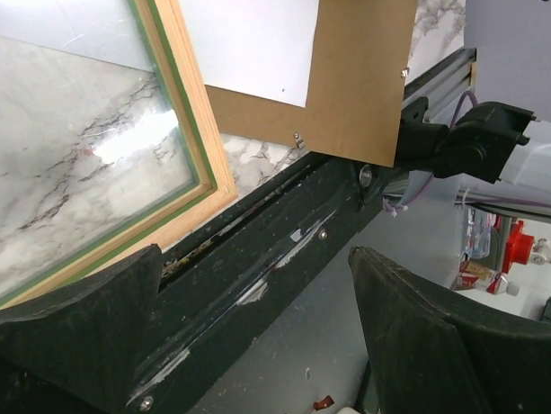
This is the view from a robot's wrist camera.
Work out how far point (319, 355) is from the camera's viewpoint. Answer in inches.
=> Point (319, 355) sits about 18.5 in away.
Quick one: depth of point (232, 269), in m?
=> Maybe 0.321 m.
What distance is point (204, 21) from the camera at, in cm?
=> Its depth is about 24.3 cm.
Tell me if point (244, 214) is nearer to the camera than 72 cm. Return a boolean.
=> True
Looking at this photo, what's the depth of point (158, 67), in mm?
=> Depth: 225 mm.
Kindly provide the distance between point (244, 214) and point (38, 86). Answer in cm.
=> About 18.2 cm.
